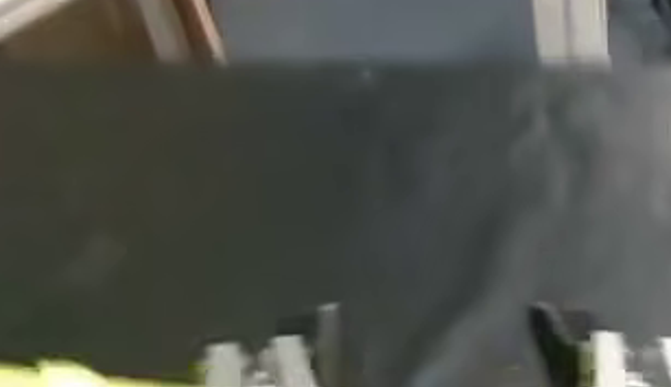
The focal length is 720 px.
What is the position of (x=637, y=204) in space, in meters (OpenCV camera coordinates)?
(0.151, 0.005, 0.349)

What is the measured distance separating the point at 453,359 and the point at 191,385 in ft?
0.37

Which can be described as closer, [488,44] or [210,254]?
[210,254]

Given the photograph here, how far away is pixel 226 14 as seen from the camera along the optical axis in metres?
3.17

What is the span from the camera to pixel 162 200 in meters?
0.45

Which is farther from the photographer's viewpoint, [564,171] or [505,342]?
[564,171]

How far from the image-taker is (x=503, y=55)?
7.601ft

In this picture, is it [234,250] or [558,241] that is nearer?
[558,241]

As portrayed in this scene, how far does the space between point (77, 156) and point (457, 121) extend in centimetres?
26.7

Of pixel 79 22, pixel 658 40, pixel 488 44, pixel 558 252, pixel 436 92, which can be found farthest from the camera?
pixel 488 44

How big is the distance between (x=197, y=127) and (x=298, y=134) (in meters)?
0.08

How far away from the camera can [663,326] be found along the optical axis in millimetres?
287

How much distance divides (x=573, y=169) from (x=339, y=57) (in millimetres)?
2242

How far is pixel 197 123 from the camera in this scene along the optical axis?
0.52 metres

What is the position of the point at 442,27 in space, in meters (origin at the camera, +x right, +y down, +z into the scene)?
(0.398, -0.613, 2.601)

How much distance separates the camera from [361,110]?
0.49 m

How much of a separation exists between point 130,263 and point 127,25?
1.25 meters

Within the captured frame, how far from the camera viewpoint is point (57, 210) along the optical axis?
46.4cm

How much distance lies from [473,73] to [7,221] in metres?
0.32

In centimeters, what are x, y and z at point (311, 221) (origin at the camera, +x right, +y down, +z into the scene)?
(-1.2, 1.5, 39.8)

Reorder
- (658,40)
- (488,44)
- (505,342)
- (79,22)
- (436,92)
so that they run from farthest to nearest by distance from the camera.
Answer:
(488,44) > (658,40) > (79,22) > (436,92) > (505,342)

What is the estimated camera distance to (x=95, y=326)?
0.37 meters

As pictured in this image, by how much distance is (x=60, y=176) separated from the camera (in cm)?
50.1
